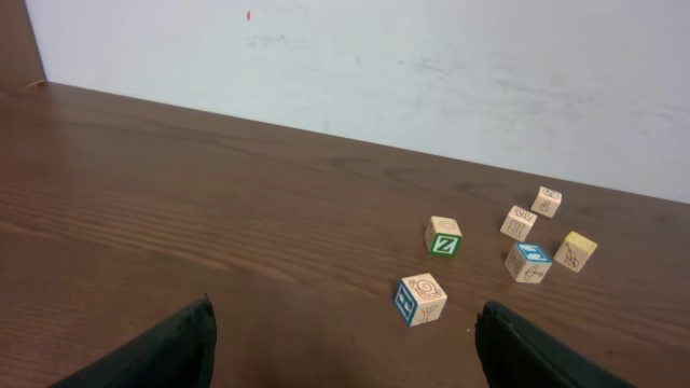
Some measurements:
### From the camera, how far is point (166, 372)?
Roughly 7.1 centimetres from the viewpoint.

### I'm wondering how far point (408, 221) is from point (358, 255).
It's about 9.7 centimetres.

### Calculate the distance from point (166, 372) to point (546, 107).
61.7 centimetres

